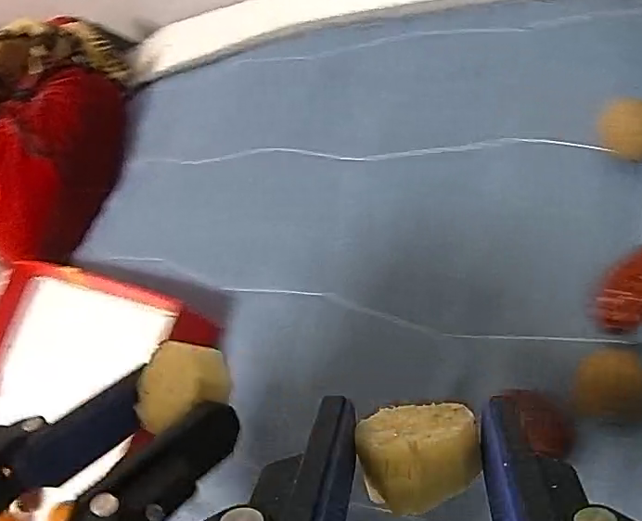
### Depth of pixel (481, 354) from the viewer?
The depth is 18.4 cm.

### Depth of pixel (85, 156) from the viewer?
The depth is 40.7 cm.

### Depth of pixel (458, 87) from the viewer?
The depth is 24.0 cm.

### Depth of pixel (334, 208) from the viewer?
The depth is 25.7 cm.

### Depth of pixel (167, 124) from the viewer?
The depth is 40.4 cm.

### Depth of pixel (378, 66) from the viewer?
The depth is 28.0 cm.

